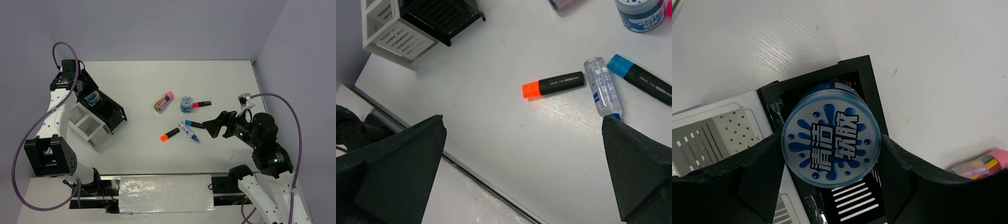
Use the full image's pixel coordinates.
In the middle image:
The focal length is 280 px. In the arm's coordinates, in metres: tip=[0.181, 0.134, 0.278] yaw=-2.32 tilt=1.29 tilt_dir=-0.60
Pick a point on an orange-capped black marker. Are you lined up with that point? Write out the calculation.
Orange-capped black marker: at (553, 85)
Where the gripper would land if it went straight down: (624, 166)
Offset right in the image ≈ -0.092 m
Offset up in the image ≈ 0.127 m
Image right, in the arm's axes = (cos(yaw), sin(yaw)) = (cos(-2.32), sin(-2.32)) = (-0.681, -0.732)
Image up, in the arm's axes = (-sin(yaw), cos(yaw)) = (0.732, -0.681)
Move = offset right × image right + offset up × image up = -0.092 × (-0.681, -0.732) + 0.127 × (0.732, -0.681) = (0.156, -0.019) m
New position = tip + move = (0.181, 0.134) + (0.156, -0.019) = (0.337, 0.115) m
Distance to move = √(0.156² + (-0.019)²) = 0.157 m
Lined up (within 0.02 m)? 0.157 ≥ 0.02, so no
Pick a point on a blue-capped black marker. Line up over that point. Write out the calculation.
Blue-capped black marker: at (644, 79)
Where the gripper would land if it went straight down: (624, 166)
Offset right in the image ≈ 0.042 m
Offset up in the image ≈ 0.112 m
Image right, in the arm's axes = (cos(yaw), sin(yaw)) = (cos(-2.32), sin(-2.32)) = (-0.681, -0.732)
Image up, in the arm's axes = (-sin(yaw), cos(yaw)) = (0.732, -0.681)
Move = offset right × image right + offset up × image up = 0.042 × (-0.681, -0.732) + 0.112 × (0.732, -0.681) = (0.053, -0.107) m
New position = tip + move = (0.181, 0.134) + (0.053, -0.107) = (0.234, 0.027) m
Distance to move = √(0.053² + (-0.107)²) = 0.119 m
Already lined up (within 0.02 m)? 0.119 ≥ 0.02, so no
